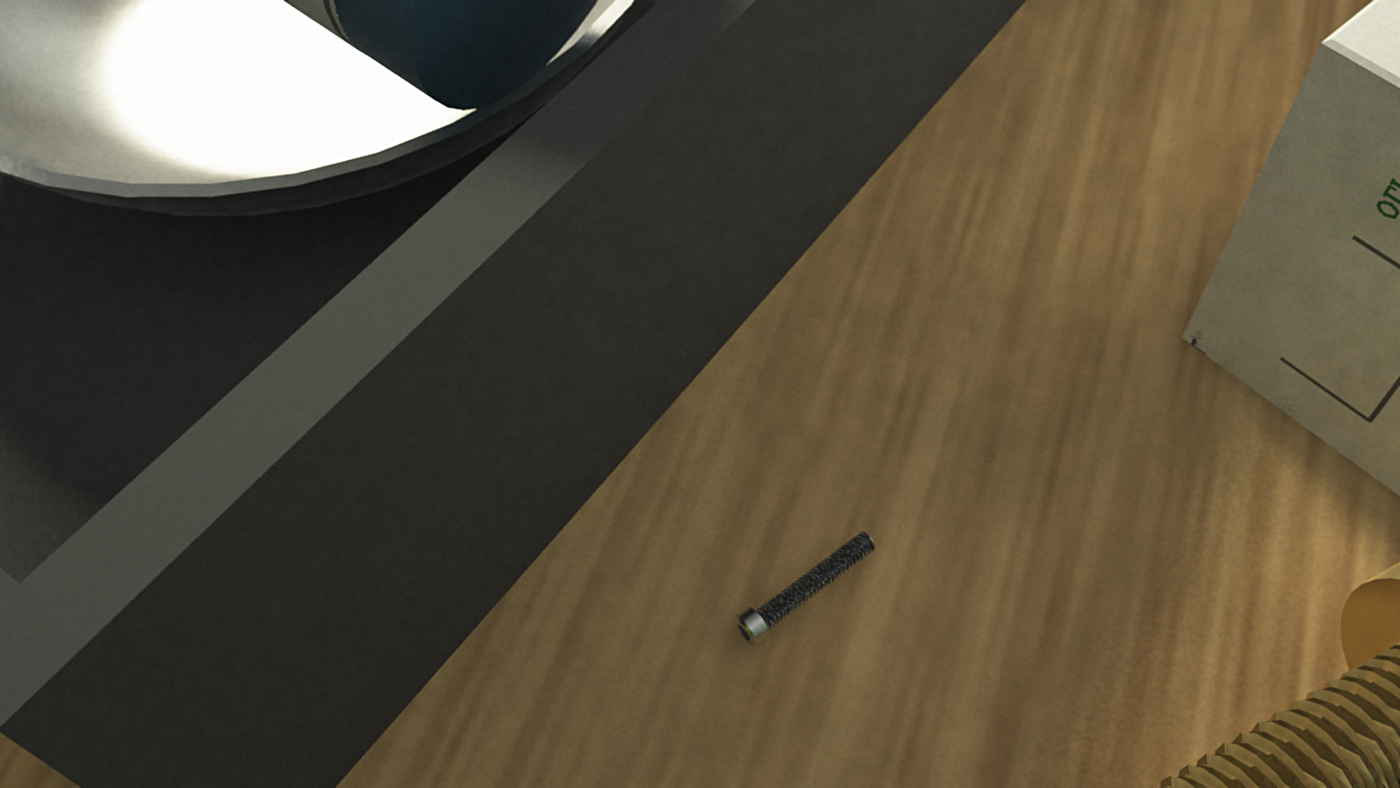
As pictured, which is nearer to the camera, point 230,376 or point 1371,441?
point 1371,441

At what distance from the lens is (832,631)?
8.44 inches

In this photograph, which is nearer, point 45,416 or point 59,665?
point 59,665

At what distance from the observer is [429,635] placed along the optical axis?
204mm

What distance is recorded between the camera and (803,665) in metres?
0.211

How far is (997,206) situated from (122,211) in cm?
18.1

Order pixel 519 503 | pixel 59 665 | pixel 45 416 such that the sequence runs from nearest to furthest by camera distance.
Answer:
pixel 59 665 → pixel 519 503 → pixel 45 416

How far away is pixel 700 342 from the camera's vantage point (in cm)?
23.7

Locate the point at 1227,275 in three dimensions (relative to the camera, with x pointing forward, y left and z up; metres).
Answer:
(0.225, -0.092, 0.021)

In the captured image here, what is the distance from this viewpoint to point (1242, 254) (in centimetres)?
21.9

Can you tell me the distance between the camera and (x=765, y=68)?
0.666ft

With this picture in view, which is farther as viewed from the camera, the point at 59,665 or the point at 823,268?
the point at 823,268

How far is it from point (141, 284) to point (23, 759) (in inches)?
3.72

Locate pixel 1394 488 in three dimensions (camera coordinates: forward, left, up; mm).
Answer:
(224, -120, -16)

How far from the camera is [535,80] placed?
228 mm

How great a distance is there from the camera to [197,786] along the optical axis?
0.169 meters

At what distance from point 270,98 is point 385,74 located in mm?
25

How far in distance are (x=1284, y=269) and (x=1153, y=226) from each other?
0.158 ft

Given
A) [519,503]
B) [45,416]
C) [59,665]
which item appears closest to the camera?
[59,665]

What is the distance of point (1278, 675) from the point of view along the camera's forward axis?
0.208m

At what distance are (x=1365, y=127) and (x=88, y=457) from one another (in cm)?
21.9

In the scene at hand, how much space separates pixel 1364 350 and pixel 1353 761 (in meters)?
0.071

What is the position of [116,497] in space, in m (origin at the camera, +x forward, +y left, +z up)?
(0.146, 0.066, -0.012)
